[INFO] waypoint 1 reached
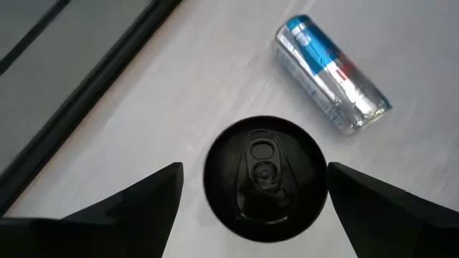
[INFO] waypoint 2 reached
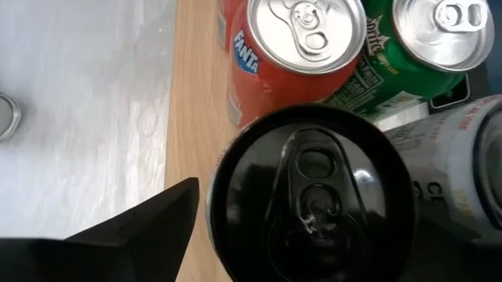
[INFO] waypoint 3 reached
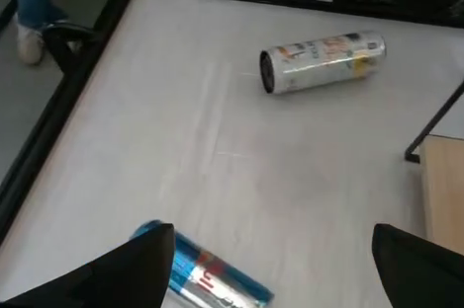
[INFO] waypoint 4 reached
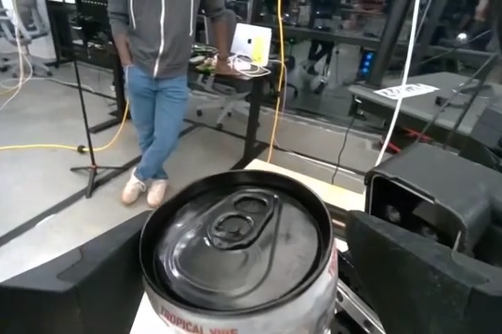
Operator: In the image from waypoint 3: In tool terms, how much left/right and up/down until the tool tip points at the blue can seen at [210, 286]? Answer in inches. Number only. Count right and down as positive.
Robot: (-1.5, 4.8)
